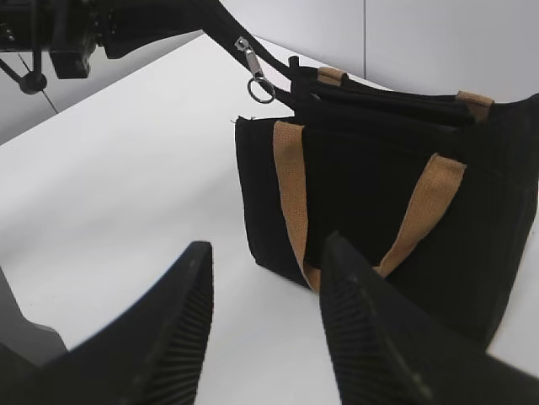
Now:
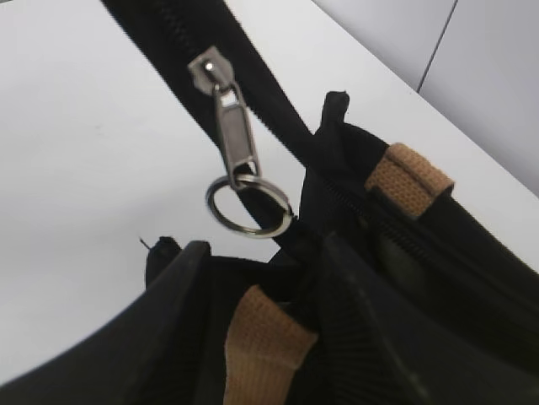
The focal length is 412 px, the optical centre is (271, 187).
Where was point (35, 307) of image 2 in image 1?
[171, 244]
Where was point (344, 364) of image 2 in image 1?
on the gripper
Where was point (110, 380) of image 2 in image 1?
on the gripper
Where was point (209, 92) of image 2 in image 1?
[242, 50]
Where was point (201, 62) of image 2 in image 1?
[238, 41]
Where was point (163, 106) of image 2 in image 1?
[208, 133]
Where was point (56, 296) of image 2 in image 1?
[180, 237]
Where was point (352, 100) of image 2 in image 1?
hidden
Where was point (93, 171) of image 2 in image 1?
[178, 176]
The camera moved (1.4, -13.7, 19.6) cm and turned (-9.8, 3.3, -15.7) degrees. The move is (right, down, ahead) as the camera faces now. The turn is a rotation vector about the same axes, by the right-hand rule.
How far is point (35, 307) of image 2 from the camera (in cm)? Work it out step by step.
Same point in image 1: (171, 244)
Lens distortion: small
With the camera's turn undone = (171, 244) rotated by (9.8, -3.3, 15.7) degrees = (144, 142)
Disparity in y = 142 - 307 = -165 px
Pixels from centre = 142 - 187 = -45 px
Depth = (focal length · move down - pixels from centre · move ahead) / disparity = (412 · (-13.7) - (-45) · 19.6) / (-165) = (-5644.4 - (-882)) / (-165) = -4762.4 / (-165) = 28.9 cm
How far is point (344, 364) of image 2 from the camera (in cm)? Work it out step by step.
Same point in image 1: it moves with the camera, so can't triangulate
Estimated depth ≈ 9.7 cm
